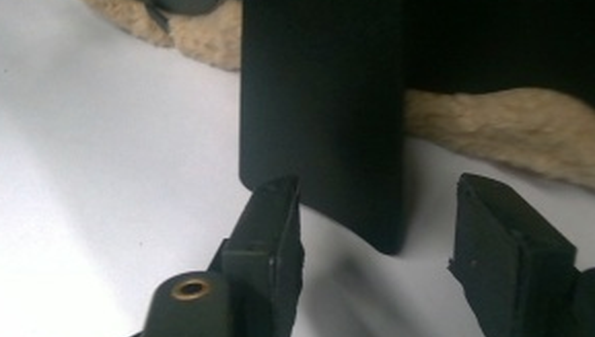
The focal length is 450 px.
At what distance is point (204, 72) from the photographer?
0.16m

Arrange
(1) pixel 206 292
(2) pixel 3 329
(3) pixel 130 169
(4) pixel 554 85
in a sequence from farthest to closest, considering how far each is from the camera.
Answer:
(3) pixel 130 169 > (2) pixel 3 329 > (4) pixel 554 85 > (1) pixel 206 292

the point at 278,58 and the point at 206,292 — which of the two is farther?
the point at 278,58

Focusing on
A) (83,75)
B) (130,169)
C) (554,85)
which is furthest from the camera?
(83,75)

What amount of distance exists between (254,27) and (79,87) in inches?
3.35

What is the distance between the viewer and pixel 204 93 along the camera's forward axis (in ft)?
0.51

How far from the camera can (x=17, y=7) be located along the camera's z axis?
0.680 ft

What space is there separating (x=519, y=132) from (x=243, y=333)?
0.08 metres

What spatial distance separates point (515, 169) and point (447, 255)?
3.3cm

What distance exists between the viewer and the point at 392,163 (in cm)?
10.5

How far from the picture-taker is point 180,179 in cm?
13.7

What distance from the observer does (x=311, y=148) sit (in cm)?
11.7

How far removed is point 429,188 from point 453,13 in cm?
4.6

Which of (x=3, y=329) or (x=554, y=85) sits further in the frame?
(x=3, y=329)

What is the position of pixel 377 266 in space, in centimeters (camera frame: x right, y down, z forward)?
(2.0, 2.5, 11.0)

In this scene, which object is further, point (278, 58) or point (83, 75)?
point (83, 75)

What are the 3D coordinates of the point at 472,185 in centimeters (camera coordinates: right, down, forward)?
(3.3, 0.3, 8.2)

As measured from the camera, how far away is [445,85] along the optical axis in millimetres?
117

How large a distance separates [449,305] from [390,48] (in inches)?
2.39

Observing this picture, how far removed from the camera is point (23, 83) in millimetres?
176

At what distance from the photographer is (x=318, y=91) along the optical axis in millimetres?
111

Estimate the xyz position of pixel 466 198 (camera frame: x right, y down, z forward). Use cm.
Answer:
(3.3, 0.6, 8.4)

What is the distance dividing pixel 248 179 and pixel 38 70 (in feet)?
0.34
